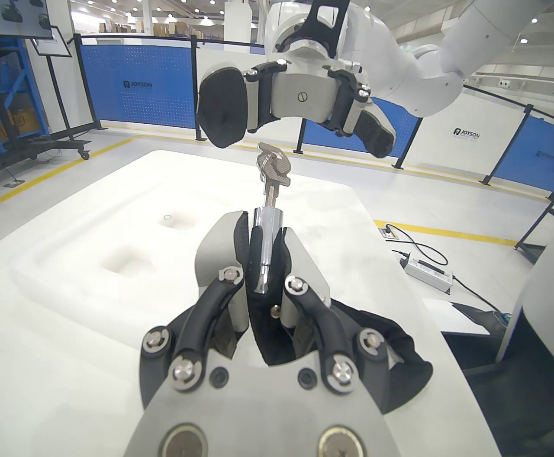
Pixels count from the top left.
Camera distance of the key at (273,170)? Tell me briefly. Depth: 13.8 centimetres.
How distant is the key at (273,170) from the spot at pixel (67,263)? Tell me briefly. About 23.5 centimetres apart.
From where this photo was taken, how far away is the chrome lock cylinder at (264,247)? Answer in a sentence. It's roughly 11.5 centimetres from the lens.
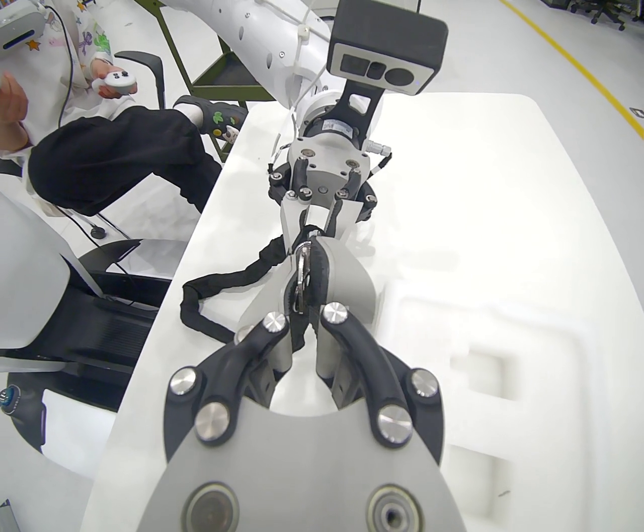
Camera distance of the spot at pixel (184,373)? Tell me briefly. Depth: 6.8 centimetres.
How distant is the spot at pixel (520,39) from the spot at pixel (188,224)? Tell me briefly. About 295.8 centimetres apart.
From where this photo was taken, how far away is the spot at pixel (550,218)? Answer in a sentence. It's roughly 30.7 centimetres from the lens.
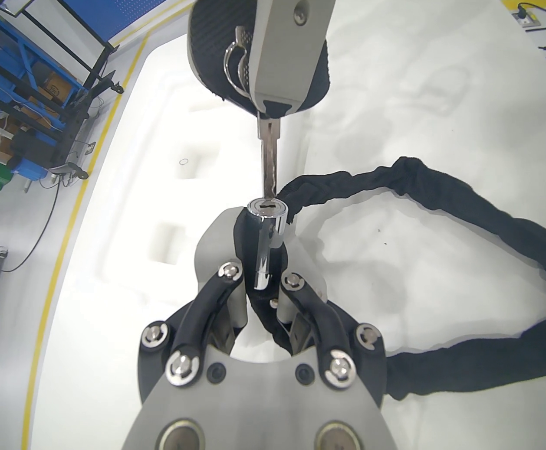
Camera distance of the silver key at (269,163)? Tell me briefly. Depth: 10.2 centimetres.
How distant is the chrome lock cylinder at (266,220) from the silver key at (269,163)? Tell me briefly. About 2.8 centimetres apart.
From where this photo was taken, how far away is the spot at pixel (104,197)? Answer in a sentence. It's roughly 30.1 centimetres from the lens.
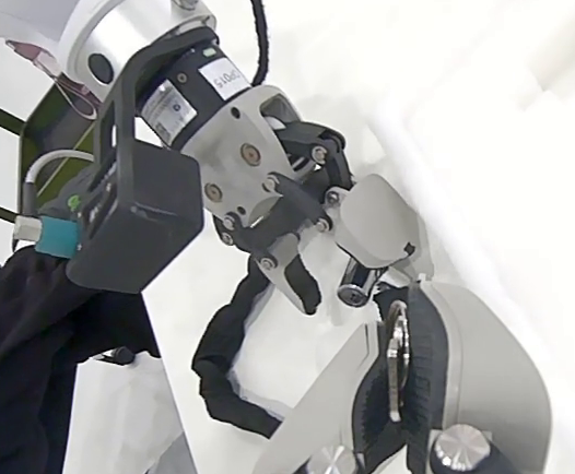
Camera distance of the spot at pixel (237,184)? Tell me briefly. Depth: 30.8 centimetres.
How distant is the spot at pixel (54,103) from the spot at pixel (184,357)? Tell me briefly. About 106.0 centimetres apart.
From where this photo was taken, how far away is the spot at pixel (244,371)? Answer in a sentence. It's roughly 40.4 centimetres from the lens.
